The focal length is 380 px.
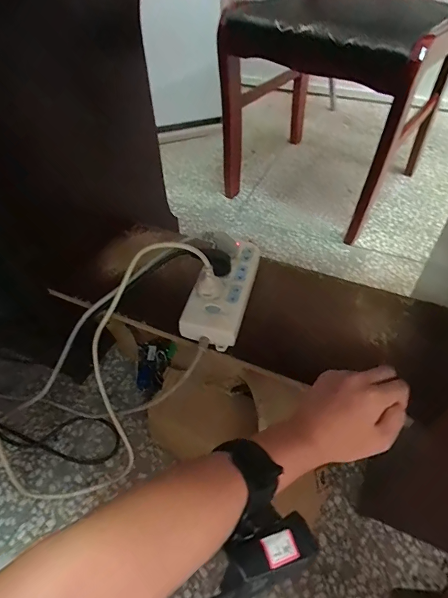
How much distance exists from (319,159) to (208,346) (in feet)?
3.278

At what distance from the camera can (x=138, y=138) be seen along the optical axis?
60.9 centimetres

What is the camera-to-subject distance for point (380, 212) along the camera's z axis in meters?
1.071

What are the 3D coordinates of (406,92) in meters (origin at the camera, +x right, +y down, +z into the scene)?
(0.337, -0.380, 0.704)

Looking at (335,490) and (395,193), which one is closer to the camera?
(335,490)

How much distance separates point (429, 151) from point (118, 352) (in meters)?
1.222

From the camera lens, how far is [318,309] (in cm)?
56.2

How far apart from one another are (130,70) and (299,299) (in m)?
0.412

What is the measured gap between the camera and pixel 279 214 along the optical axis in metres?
1.074

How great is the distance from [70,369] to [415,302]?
0.587 m

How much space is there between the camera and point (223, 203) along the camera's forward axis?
112.2 cm

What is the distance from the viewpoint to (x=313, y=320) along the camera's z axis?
56.4 cm

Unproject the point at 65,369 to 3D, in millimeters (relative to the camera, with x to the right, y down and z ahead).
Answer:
(-288, 128, 695)

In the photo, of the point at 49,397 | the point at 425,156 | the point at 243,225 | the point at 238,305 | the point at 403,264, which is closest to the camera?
the point at 238,305

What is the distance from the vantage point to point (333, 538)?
0.548 metres

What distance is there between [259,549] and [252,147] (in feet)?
4.197

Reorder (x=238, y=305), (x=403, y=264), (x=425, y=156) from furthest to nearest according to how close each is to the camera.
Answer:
(x=425, y=156), (x=403, y=264), (x=238, y=305)

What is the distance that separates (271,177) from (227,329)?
0.842m

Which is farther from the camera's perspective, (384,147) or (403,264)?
(403,264)

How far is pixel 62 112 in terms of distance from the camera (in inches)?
14.73

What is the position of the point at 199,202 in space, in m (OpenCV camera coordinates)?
(-0.072, -0.285, 1.129)

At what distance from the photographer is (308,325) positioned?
56.8 centimetres

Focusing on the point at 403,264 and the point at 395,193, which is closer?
the point at 403,264
